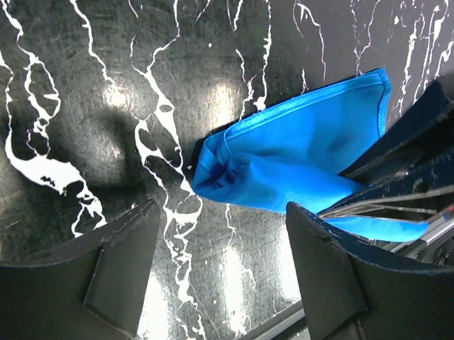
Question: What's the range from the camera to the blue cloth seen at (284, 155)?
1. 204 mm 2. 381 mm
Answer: 1

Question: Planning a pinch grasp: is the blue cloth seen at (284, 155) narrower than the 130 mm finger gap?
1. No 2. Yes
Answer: 2

